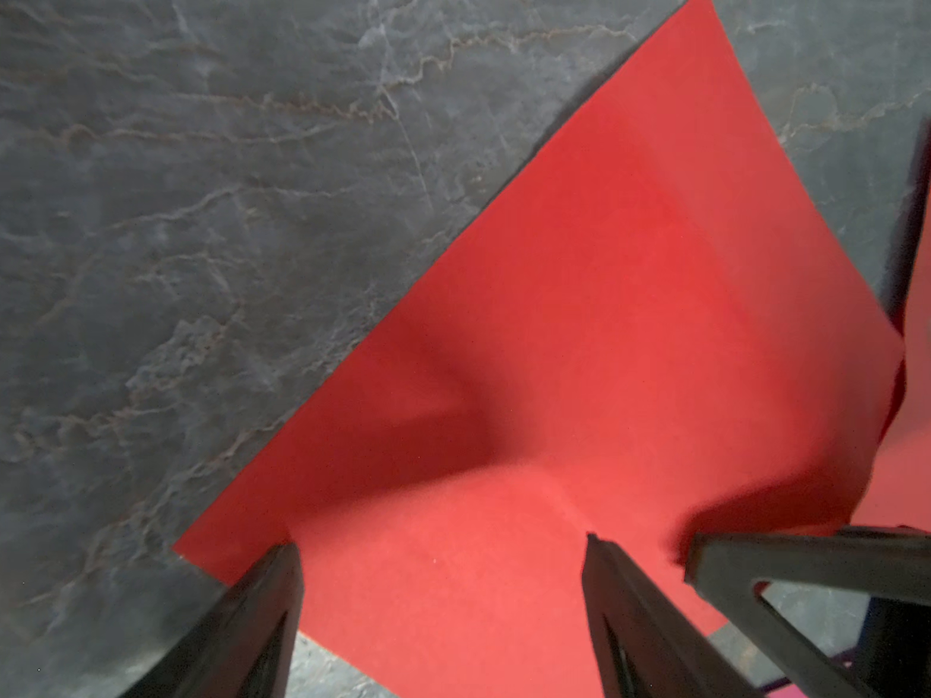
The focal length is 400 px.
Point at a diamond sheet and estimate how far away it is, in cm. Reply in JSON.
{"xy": [569, 346], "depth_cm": 11.9}
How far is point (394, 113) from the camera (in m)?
0.095
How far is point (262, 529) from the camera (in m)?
0.093
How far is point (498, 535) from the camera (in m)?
0.117
